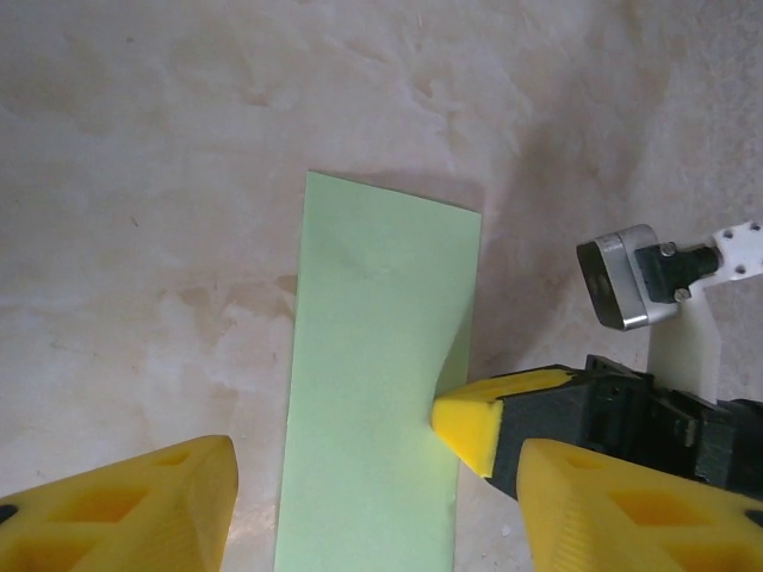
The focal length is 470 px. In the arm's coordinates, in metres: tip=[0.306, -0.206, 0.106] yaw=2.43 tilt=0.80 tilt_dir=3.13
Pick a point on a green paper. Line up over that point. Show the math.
Green paper: at (388, 259)
Going straight down, the gripper lands at: (216, 391)
Gap right in the image ≈ 0.075 m
Gap up in the image ≈ 0.051 m
Image right, in the arm's axes = (cos(yaw), sin(yaw)) = (cos(2.43), sin(2.43)) = (-0.757, 0.653)
Image up, in the arm's axes = (-sin(yaw), cos(yaw)) = (-0.653, -0.757)
Move = gap right × image right + gap up × image up = 0.075 × (-0.757, 0.653) + 0.051 × (-0.653, -0.757) = (-0.090, 0.010) m
Goal = tip + move = (0.306, -0.206) + (-0.090, 0.010) = (0.216, -0.196) m
Distance to move = √((-0.090)² + 0.010²) = 0.091 m
Lined up before the move (within 0.02 m)? 0.091 ≥ 0.02, so no
